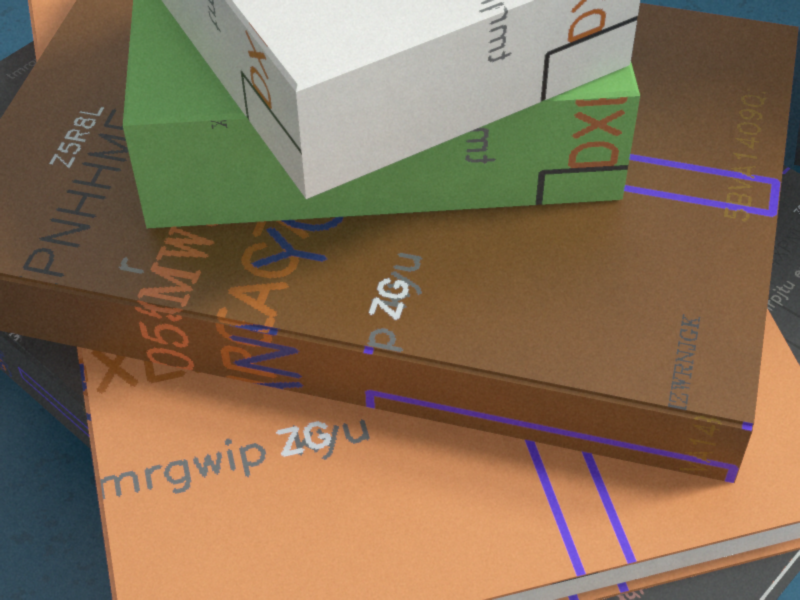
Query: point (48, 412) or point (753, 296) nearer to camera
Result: Point (753, 296).
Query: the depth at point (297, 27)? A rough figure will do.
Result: About 0.24 m.
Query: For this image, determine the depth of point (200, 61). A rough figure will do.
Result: About 0.28 m.
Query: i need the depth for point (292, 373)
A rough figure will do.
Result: About 0.28 m.
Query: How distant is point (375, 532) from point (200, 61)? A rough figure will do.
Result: About 0.10 m.
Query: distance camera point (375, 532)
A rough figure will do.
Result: About 0.27 m.
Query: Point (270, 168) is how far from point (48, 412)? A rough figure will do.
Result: About 0.09 m.
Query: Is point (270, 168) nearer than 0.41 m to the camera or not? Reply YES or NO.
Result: YES.
